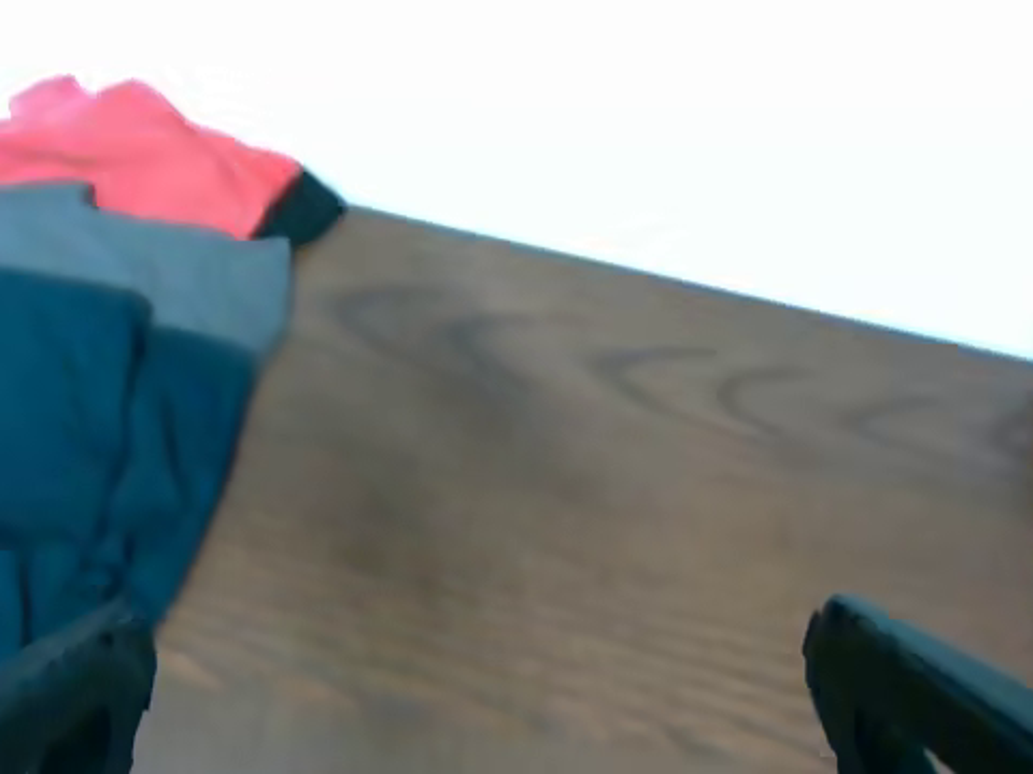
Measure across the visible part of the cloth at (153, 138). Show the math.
Physical size ≈ 8.1 cm
Edge pixels: (141, 216), (160, 95)
Size in the image = √((160 − 141)² + (216 − 95)²) = 122 px
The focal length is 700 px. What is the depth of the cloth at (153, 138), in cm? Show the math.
Distance from the camera = focal length × physical size ÷ size in the image = 700 × 8.1 ÷ 122 = 46.5 cm
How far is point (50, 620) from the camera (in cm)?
32.6
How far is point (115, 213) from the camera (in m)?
0.442
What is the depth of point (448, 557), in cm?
41.6
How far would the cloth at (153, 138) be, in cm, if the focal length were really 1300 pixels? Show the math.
Distance from the camera = focal length × physical size ÷ size in the image = 1300 × 8.1 ÷ 122 = 86.3 cm
